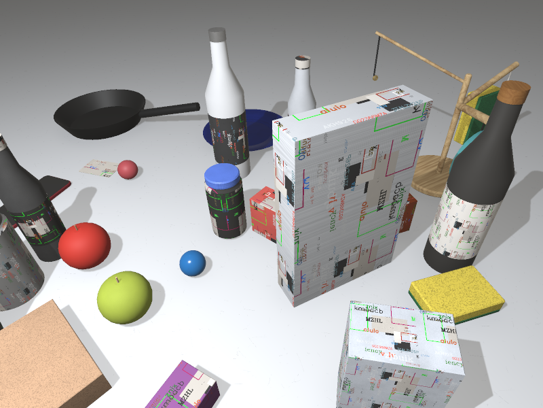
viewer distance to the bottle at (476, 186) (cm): 49.1
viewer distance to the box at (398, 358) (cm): 33.4
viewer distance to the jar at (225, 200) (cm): 61.7
